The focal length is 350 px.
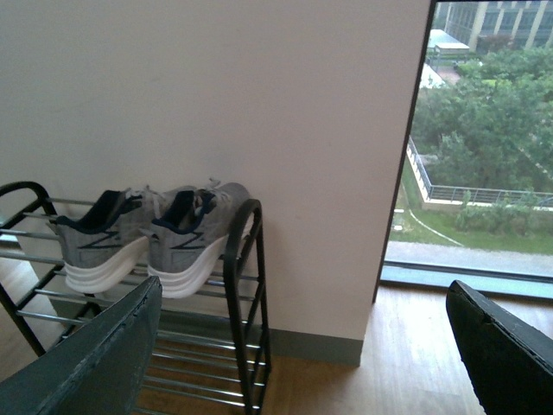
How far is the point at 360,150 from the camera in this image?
554 mm

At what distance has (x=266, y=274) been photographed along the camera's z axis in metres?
0.73

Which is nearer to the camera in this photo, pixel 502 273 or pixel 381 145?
pixel 381 145

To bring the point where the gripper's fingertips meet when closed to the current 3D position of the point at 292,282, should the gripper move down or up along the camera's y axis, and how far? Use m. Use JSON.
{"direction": "down", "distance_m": 0.127}

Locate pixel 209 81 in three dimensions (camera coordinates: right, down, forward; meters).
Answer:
(-0.104, -0.201, 0.531)

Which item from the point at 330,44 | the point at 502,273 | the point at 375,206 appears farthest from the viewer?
the point at 502,273

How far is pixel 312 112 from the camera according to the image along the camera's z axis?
1.748 ft

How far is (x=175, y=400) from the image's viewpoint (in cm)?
88.5

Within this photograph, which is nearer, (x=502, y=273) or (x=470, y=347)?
(x=470, y=347)

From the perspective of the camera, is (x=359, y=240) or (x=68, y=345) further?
(x=359, y=240)

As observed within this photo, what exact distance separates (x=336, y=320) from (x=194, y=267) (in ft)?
1.44

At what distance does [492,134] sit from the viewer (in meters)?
0.88

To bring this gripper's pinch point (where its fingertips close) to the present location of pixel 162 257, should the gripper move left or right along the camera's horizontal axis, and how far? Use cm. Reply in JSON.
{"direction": "left", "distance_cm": 15.9}

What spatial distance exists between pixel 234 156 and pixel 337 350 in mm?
560

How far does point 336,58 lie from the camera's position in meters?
0.49

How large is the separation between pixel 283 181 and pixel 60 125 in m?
0.41

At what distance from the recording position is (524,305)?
112.4 centimetres

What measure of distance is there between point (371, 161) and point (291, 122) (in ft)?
0.48

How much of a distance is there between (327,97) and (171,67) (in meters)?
0.24

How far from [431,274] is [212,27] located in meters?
1.09

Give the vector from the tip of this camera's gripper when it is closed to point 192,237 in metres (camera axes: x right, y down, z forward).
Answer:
(-0.119, 0.011, 0.352)

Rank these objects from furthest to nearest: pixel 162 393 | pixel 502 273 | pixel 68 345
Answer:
1. pixel 502 273
2. pixel 162 393
3. pixel 68 345

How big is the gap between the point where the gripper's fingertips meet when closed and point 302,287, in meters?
0.65

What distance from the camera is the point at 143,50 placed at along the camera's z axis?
0.52 m

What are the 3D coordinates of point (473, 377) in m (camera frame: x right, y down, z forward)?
(0.051, 0.043, 0.088)

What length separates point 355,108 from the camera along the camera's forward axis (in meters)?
0.52

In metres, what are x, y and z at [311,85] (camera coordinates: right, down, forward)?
(0.052, -0.188, 0.511)
